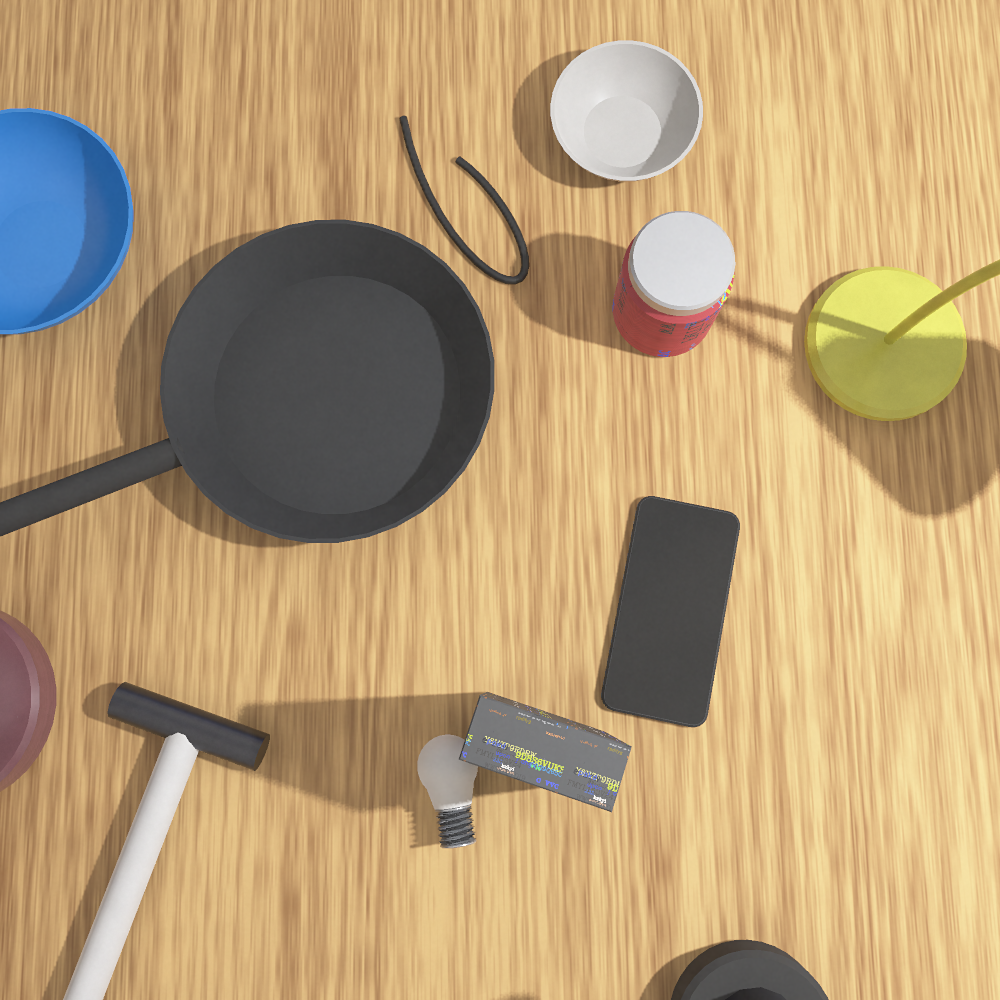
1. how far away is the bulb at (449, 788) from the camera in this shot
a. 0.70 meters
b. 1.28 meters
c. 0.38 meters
a.
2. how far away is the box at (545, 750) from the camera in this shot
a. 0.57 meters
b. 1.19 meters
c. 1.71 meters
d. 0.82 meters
a.
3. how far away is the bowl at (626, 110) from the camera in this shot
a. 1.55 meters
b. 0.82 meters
b.
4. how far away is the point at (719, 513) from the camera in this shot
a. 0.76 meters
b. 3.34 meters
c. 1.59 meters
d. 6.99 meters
a.
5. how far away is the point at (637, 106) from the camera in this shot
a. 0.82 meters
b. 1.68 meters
a.
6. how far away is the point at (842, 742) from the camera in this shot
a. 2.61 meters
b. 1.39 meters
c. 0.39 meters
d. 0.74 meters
d.
